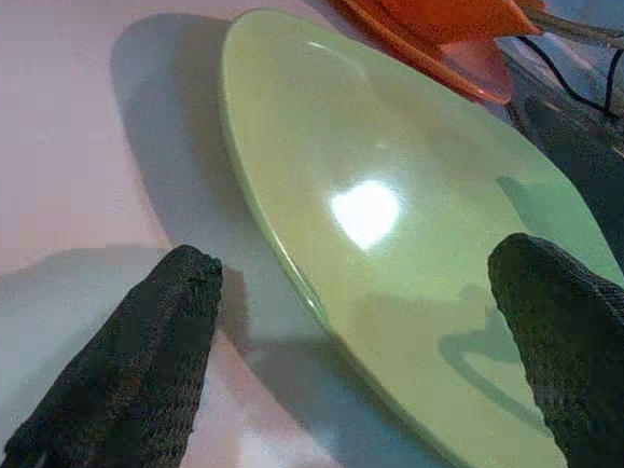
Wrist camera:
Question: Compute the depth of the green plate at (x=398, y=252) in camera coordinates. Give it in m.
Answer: About 0.157 m

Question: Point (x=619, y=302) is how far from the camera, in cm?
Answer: About 7.2 cm

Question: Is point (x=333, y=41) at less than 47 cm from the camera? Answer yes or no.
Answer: Yes

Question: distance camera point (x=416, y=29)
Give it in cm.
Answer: About 29.8 cm

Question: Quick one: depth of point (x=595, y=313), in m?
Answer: About 0.072 m

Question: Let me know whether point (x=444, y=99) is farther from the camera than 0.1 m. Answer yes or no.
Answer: Yes

